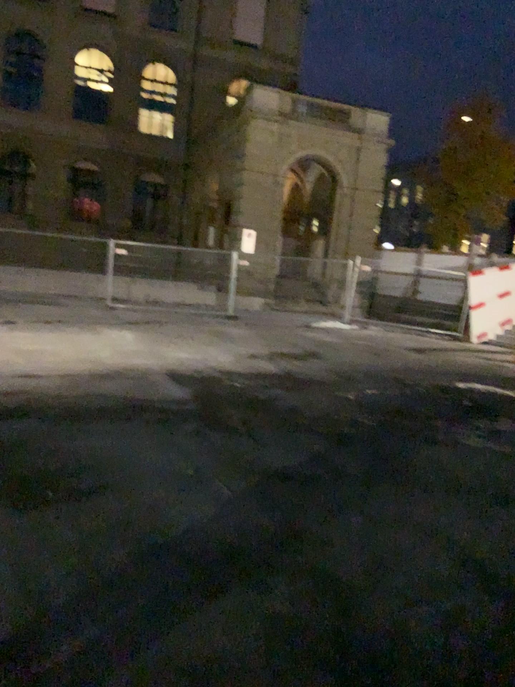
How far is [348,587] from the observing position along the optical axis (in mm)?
2811

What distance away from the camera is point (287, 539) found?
10.8 ft

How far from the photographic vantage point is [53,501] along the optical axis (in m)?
3.56

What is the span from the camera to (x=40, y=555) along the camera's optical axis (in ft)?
9.57

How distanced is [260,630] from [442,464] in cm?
284

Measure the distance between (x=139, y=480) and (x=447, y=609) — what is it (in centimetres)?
215

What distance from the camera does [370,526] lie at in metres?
3.54

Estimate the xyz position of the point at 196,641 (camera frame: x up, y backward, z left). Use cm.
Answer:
(-124, -233, 25)

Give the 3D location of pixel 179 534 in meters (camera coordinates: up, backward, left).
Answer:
(-1.12, -3.25, 0.43)

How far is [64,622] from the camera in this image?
2381mm

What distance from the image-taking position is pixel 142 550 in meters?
3.03

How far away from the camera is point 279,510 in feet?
12.1

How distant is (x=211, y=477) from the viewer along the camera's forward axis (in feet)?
13.5

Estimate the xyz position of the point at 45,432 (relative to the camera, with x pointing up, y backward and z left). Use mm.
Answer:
(-806, -4824, 1770)

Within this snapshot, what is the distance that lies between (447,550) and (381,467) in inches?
53.2
